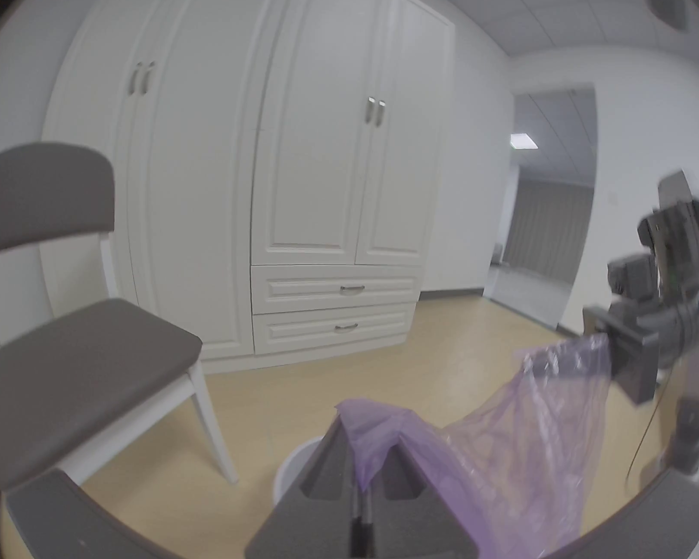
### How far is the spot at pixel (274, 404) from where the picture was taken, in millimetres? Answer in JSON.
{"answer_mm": 690}

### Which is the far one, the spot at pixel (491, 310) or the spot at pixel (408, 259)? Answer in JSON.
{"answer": "spot at pixel (491, 310)"}

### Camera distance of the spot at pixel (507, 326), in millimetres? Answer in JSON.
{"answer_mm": 1594}

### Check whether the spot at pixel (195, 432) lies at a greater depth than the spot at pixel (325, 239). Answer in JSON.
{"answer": false}

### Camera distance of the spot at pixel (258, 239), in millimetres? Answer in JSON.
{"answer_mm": 714}

